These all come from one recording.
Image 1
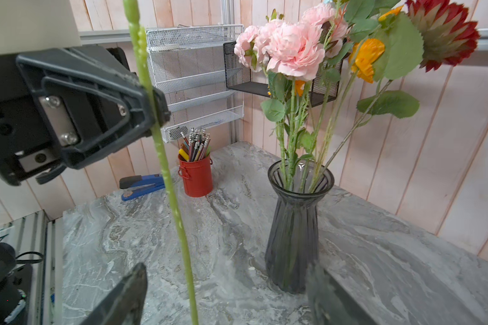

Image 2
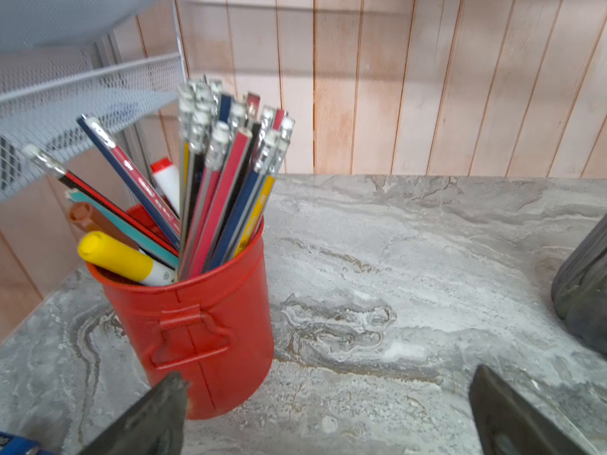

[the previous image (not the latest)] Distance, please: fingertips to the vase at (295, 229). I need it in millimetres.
278 millimeters
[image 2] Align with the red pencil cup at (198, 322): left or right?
left
